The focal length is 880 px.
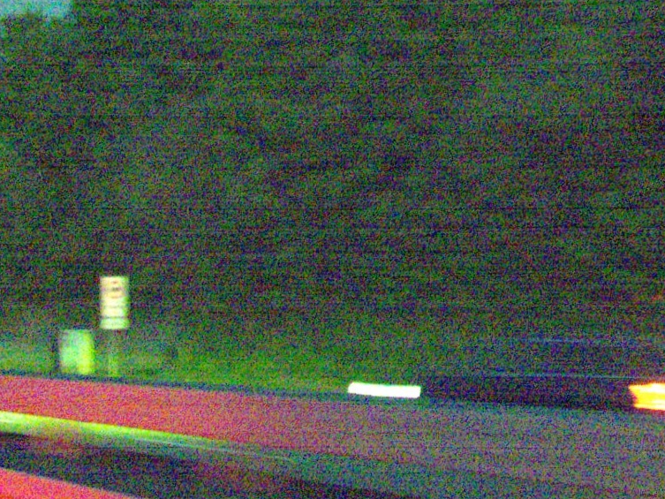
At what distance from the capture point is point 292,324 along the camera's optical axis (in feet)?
84.3

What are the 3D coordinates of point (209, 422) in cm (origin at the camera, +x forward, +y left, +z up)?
(1412, 200, -273)

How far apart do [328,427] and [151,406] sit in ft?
16.6

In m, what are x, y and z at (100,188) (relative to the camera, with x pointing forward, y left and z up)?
(40.49, 10.73, 2.70)

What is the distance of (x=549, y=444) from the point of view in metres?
9.52

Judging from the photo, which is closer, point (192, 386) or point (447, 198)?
point (447, 198)

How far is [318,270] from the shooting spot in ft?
84.0

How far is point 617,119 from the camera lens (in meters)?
20.5

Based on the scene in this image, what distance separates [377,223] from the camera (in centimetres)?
2402

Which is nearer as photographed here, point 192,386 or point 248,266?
point 192,386

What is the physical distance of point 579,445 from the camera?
913cm

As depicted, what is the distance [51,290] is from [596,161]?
22919 millimetres

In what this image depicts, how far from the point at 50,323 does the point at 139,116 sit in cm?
881

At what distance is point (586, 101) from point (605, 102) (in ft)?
1.24

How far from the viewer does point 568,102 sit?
62.7ft

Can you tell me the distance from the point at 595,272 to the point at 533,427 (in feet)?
40.6

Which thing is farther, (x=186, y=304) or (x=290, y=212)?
(x=186, y=304)

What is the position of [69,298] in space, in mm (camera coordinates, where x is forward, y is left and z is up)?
(35353, 10675, -1944)

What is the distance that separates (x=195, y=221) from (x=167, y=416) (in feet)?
44.1

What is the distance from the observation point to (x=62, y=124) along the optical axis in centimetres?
4425

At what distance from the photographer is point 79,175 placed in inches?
1684

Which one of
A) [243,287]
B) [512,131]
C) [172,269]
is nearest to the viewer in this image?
[512,131]

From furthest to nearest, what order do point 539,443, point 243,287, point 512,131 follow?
point 243,287
point 512,131
point 539,443
